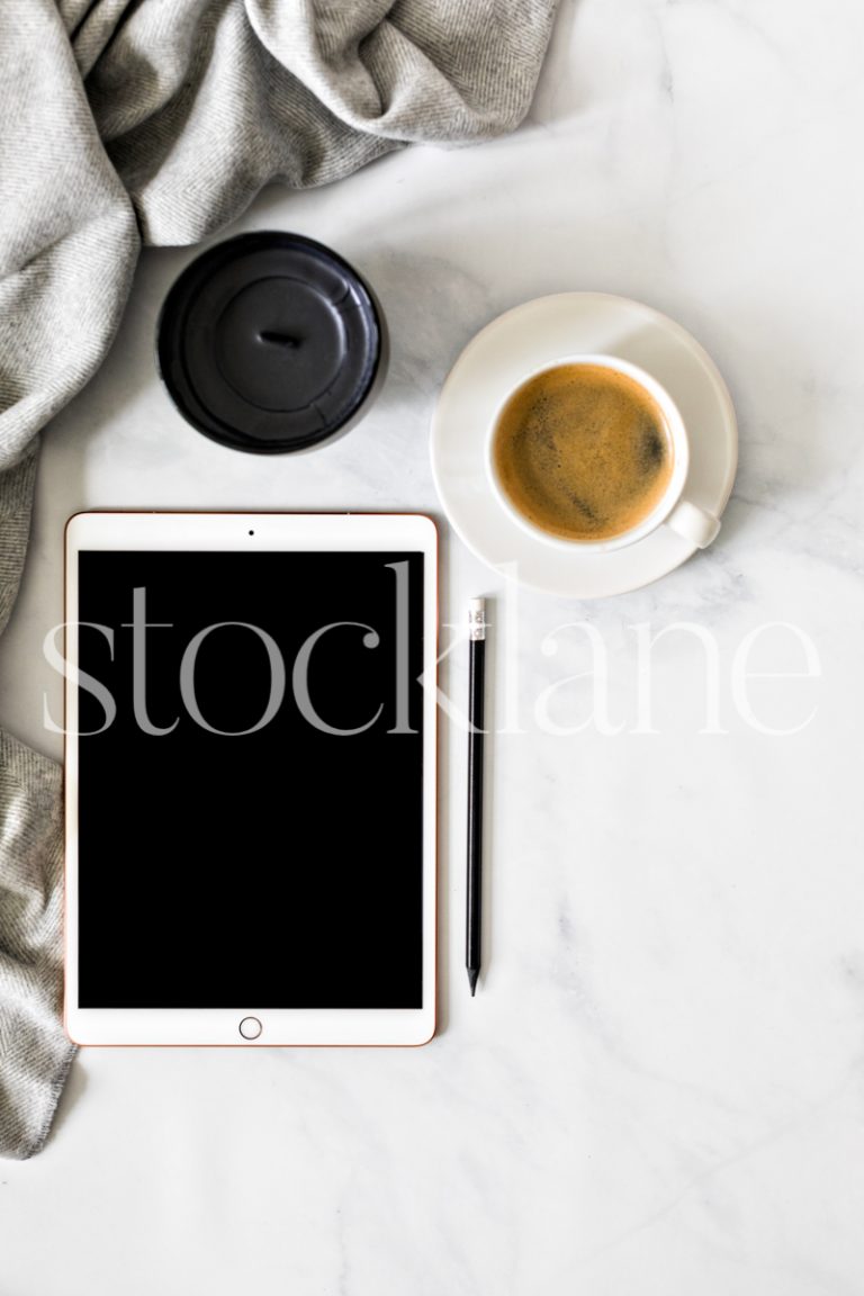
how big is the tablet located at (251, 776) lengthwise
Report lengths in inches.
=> I'd say 9.8 in.
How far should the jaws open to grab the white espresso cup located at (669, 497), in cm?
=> Probably around 8.1 cm.
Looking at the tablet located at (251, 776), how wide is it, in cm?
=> It measures about 17.2 cm.
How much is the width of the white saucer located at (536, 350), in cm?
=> Around 14.1 cm, I'd say.
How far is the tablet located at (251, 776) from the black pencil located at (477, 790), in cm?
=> That's roughly 10.6 cm.
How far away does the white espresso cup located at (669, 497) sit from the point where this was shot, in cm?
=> Its depth is about 75.6 cm.
